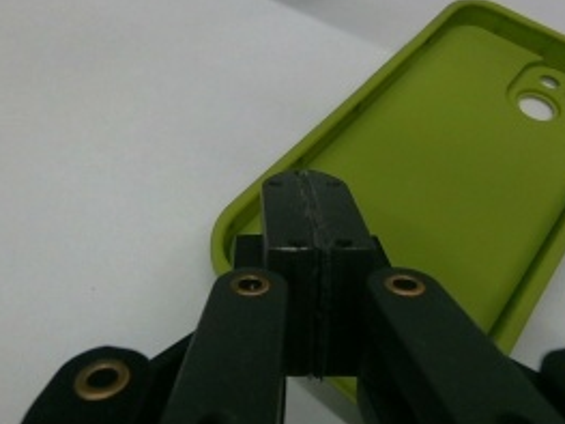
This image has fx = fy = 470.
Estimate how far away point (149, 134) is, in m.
0.156
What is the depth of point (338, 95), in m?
0.168
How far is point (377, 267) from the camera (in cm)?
7.7
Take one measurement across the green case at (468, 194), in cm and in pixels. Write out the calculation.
Physical size ≈ 7.7 cm
Opposite edges: (332, 116), (563, 249)
Apparent size = √((563 − 332)² + (249 − 116)²) = 267 px
